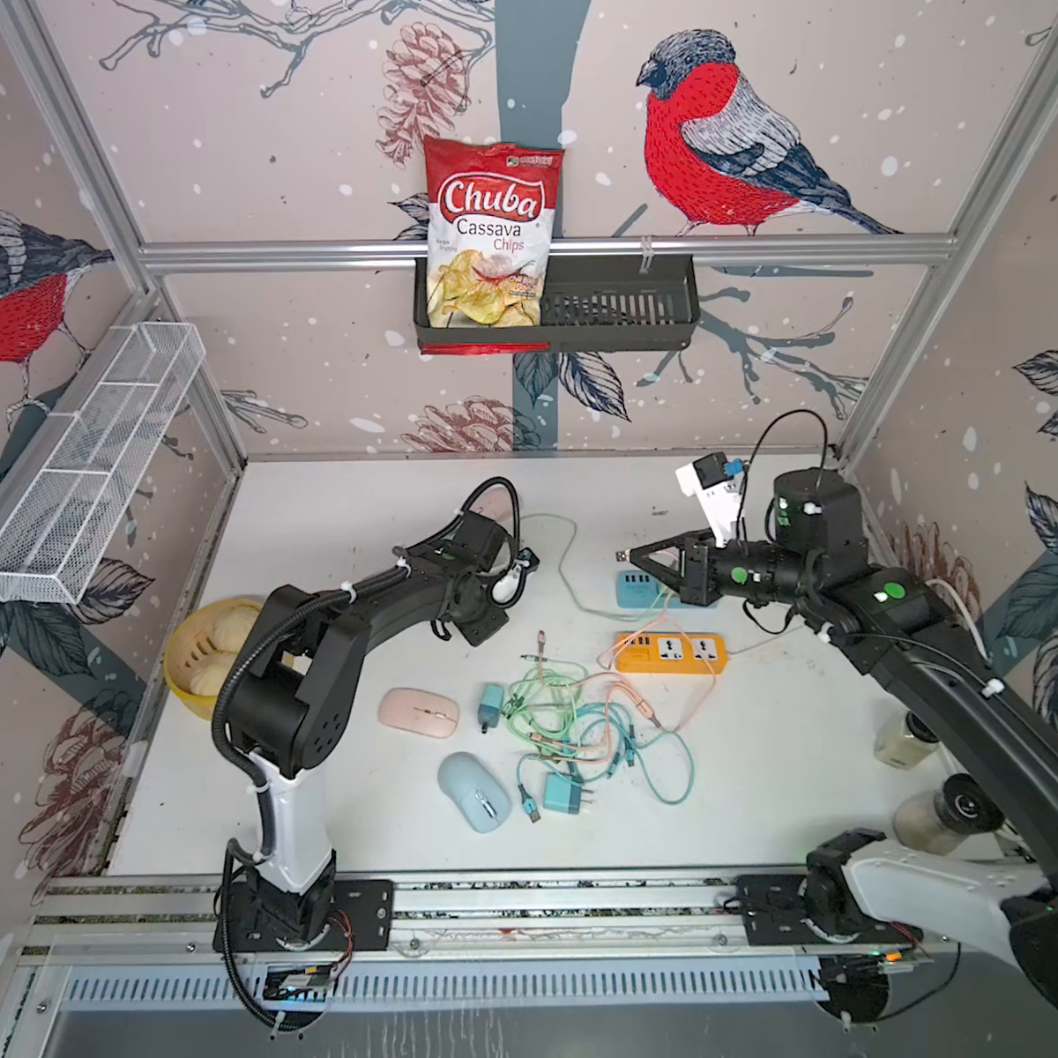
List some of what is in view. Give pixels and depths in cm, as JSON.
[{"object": "teal multi-head charging cable", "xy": [572, 756], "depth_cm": 85.5}, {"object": "flat pink wireless mouse", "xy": [406, 709], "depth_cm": 89.7}, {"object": "aluminium back crossbar", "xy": [552, 247], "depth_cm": 88.8}, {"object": "aluminium frame corner post", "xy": [44, 73], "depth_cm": 75.6}, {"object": "aluminium front rail", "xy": [426, 936], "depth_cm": 73.6}, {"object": "clear shaker bottle black cap", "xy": [906, 742], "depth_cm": 81.2}]
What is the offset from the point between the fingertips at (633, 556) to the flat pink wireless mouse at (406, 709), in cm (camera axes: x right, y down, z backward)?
-28.2, 22.7, -18.7
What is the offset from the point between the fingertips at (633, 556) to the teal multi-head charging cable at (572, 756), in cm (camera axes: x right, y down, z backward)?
-5.3, 27.8, -14.5
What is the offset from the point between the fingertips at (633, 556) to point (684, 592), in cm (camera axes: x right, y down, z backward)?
3.5, 3.0, 7.9
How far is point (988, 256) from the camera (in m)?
0.921
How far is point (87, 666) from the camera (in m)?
0.857
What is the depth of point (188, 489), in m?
1.126
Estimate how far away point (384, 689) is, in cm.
92.8
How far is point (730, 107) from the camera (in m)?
0.837
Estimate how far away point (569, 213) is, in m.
0.935
